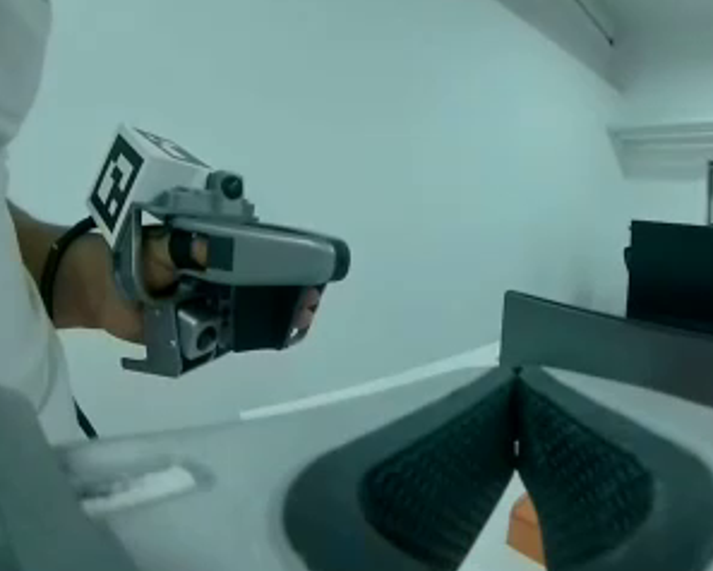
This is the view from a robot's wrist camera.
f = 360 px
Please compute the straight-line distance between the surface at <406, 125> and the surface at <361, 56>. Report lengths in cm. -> approximately 38.9 centimetres
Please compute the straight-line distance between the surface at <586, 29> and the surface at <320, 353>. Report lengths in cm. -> approximately 359.3 centimetres
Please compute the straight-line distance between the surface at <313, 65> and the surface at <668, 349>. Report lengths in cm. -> approximately 153.7 centimetres
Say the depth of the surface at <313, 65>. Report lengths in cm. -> approximately 136.9 centimetres
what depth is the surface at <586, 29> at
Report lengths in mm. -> approximately 2409 millimetres
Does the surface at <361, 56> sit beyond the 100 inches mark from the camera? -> no
